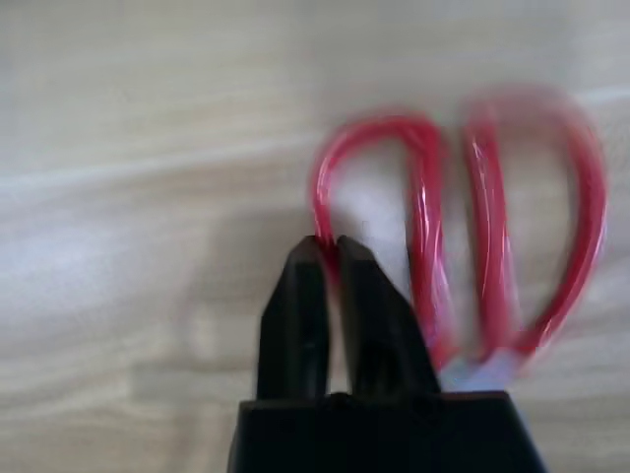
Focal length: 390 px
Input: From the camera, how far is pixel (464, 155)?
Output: 142 mm
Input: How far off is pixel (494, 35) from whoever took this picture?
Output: 148 mm
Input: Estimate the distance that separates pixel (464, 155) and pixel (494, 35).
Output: 50 mm
